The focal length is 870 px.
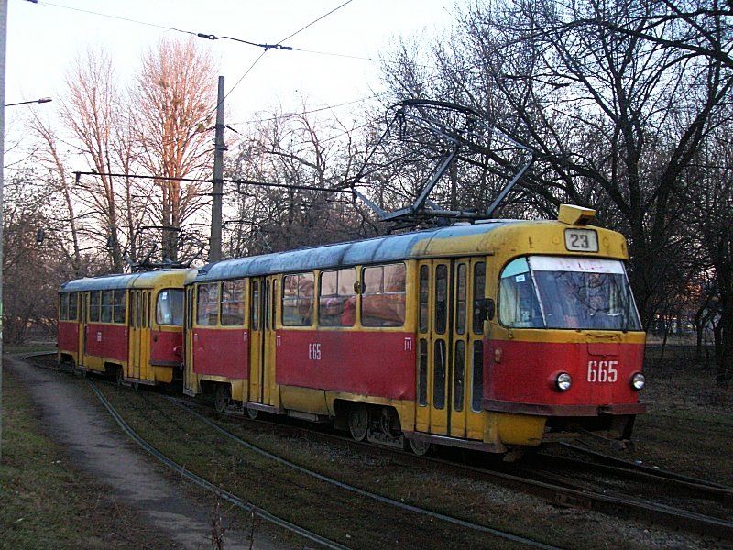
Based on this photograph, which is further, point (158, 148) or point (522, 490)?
point (158, 148)

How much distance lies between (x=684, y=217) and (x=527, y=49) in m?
8.04

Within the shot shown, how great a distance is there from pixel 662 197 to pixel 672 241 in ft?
8.42

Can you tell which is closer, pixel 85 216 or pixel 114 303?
pixel 114 303

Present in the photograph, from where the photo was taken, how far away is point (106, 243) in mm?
41812

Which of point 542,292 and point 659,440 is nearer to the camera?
point 542,292

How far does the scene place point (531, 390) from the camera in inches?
361

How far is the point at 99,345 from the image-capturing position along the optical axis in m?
24.9

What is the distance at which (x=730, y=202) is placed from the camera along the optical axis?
19250 millimetres

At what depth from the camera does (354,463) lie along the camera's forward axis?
11508mm

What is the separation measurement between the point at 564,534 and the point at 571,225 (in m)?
3.65

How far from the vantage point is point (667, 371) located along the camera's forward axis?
3119cm

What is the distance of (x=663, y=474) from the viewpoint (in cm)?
1028

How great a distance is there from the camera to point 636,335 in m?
9.78

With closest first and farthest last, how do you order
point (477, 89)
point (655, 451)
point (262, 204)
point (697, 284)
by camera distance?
point (655, 451) → point (477, 89) → point (697, 284) → point (262, 204)

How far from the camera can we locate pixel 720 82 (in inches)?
635

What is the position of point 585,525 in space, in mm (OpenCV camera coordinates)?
(1990, 2272, 7879)

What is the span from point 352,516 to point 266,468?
2.88 m

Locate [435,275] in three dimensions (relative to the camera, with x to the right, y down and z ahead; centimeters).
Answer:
(84, 1, 1052)

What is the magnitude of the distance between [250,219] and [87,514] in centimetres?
2872

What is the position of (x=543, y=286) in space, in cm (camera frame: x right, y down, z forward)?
(192, 12, 941)

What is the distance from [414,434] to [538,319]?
7.73 ft

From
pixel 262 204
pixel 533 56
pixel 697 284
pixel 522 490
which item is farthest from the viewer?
pixel 262 204
